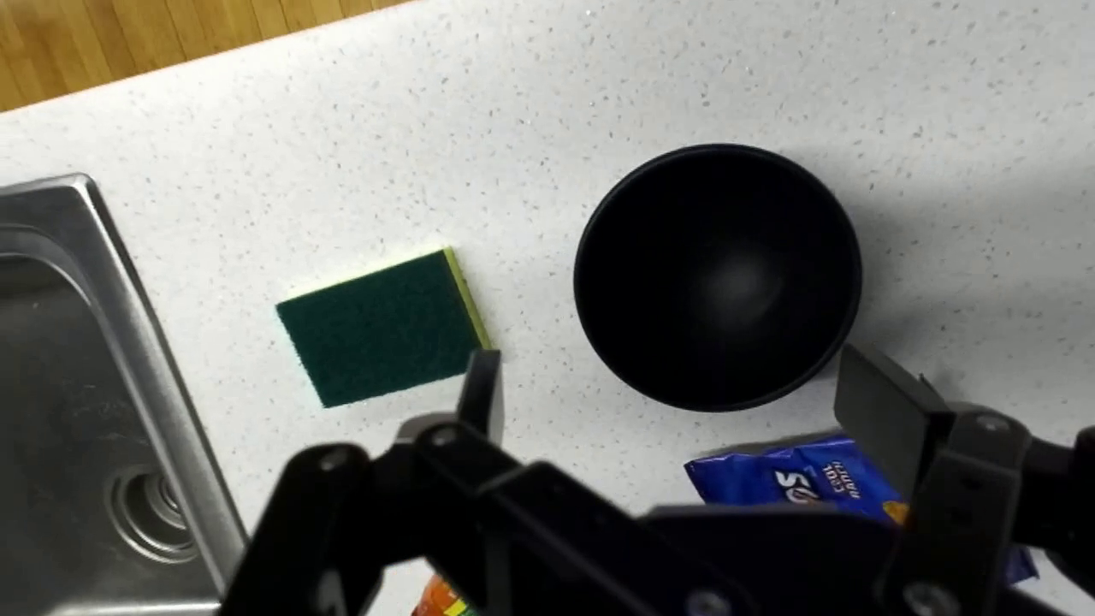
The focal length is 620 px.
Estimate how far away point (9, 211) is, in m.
0.388
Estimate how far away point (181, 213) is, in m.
0.374
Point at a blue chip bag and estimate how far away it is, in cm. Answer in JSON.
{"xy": [819, 471], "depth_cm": 32.9}
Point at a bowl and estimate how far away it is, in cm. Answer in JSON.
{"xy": [720, 266], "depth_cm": 32.9}
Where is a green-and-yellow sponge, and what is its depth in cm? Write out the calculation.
Position in the image: (386, 330)
Endpoints: (366, 275), (404, 389)
Size in pixels = sqrt((404 - 366)^2 + (389 - 275)^2) = 120 px
True size: about 7.0 cm
Depth = focal length * true size / size in pixels = 620 * 7.0 / 120 = 36.2 cm
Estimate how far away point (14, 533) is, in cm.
67.6
